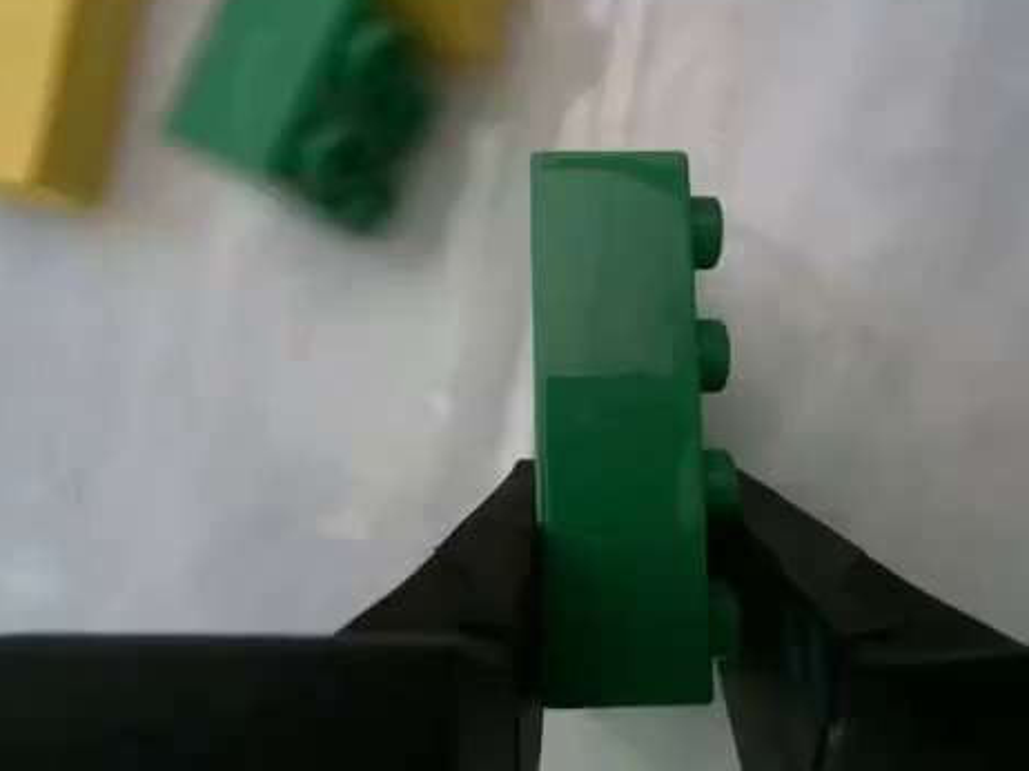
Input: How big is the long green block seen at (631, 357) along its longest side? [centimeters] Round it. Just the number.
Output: 6
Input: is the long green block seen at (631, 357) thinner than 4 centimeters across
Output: yes
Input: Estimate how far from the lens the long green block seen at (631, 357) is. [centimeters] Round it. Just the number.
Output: 8
